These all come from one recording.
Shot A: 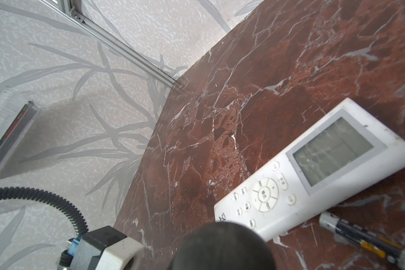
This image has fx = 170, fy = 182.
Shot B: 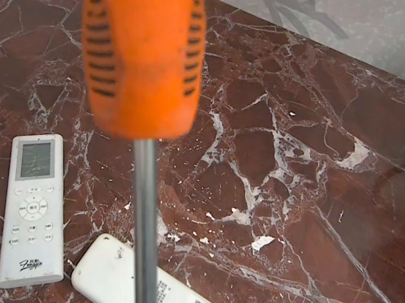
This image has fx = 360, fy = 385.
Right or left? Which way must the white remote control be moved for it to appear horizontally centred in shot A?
Left.
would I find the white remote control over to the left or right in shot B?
Left.
